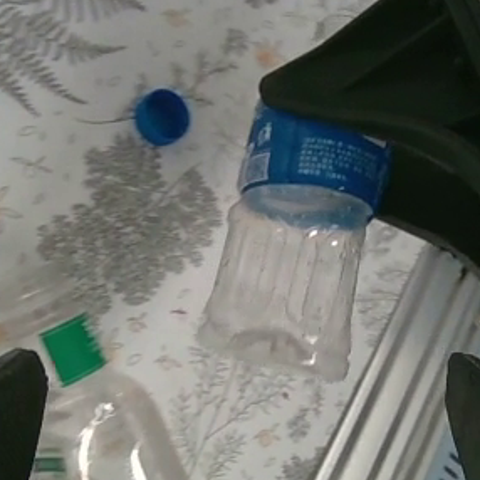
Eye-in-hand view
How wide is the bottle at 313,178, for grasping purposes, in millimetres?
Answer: 54
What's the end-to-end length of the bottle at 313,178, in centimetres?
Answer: 9.6
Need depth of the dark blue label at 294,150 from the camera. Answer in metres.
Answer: 0.257
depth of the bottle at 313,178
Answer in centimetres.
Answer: 25.5
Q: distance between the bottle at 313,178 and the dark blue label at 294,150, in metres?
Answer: 0.014
